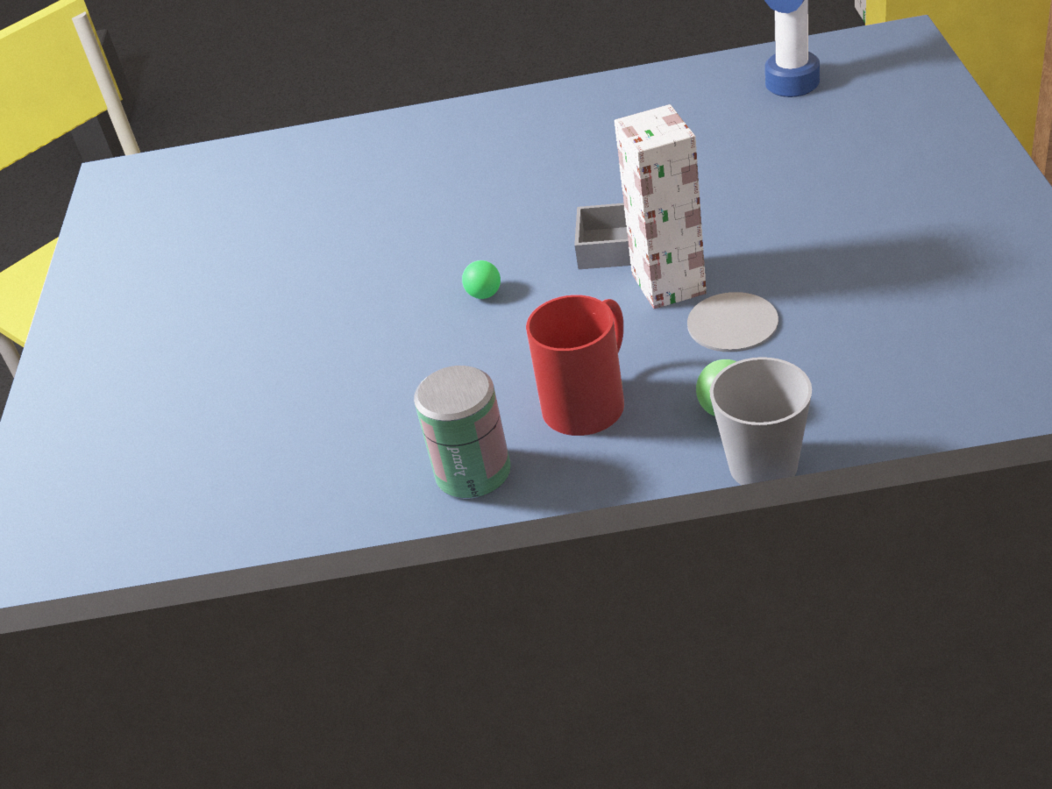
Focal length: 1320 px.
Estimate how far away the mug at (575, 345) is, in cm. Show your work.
Physical span ≈ 13.7 cm
Endpoints: (575, 294), (575, 435)
Span in the image = 435 - 294 = 141 px
Distance = focal length * physical span / span in the image = 1320 * 13.7 / 141 = 128.3 cm
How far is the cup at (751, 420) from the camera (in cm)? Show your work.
Physical span ≈ 7.8 cm
Endpoints: (718, 426), (807, 411)
Span in the image = sqrt((807 - 718)^2 + (426 - 411)^2) = 90 px
Distance = focal length * physical span / span in the image = 1320 * 7.8 / 90 = 114.4 cm
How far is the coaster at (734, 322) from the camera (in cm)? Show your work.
Physical span ≈ 9.3 cm
Endpoints: (687, 322), (778, 322)
Span in the image = 778 - 687 = 91 px
Distance = focal length * physical span / span in the image = 1320 * 9.3 / 91 = 134.9 cm
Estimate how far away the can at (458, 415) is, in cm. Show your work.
Physical span ≈ 12.5 cm
Endpoints: (447, 367), (479, 496)
Span in the image = sqrt((479 - 447)^2 + (496 - 367)^2) = 133 px
Distance = focal length * physical span / span in the image = 1320 * 12.5 / 133 = 124.1 cm
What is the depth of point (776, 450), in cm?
116.0
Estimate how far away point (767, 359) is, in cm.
119.2
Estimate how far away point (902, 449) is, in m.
1.22
